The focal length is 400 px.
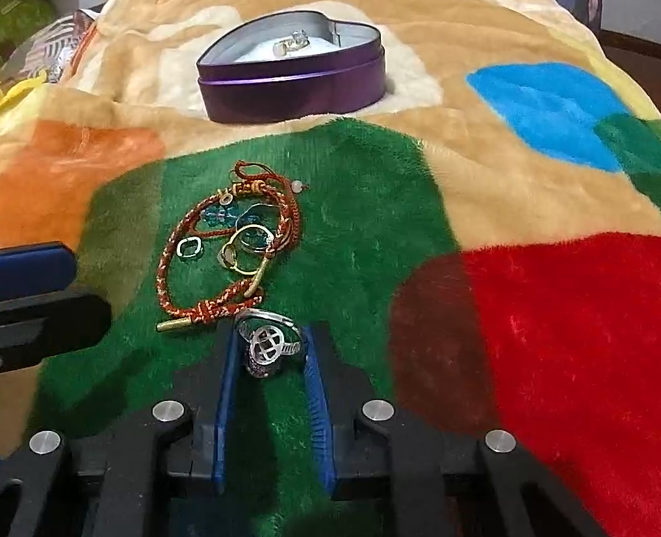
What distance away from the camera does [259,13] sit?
274 mm

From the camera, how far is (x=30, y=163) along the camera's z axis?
6.28 inches

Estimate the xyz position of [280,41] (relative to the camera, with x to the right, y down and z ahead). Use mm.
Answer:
(-26, -137, 215)

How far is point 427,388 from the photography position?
0.361ft

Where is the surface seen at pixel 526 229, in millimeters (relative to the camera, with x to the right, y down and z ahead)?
(69, -12, 129)

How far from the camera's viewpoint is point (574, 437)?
0.094 meters

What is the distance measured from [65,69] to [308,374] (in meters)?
0.681

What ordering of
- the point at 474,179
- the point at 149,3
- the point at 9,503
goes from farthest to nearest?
the point at 149,3, the point at 474,179, the point at 9,503

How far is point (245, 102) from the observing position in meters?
0.186

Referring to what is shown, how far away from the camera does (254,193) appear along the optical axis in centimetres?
15.8

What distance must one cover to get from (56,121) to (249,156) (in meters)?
0.134

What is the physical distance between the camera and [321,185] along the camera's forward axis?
0.159 m

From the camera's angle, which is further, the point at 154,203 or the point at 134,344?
the point at 154,203

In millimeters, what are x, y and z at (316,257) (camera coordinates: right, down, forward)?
(-5, -4, 140)

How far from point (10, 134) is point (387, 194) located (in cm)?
23.0

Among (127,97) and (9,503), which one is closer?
(9,503)

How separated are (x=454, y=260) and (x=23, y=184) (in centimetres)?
19.1

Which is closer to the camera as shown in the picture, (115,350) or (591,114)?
(115,350)

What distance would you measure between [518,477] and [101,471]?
0.078 m

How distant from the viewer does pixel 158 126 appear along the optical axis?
202mm

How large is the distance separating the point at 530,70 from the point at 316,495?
0.790ft

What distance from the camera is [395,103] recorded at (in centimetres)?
19.4

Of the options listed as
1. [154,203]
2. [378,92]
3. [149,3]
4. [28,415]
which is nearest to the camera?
[28,415]
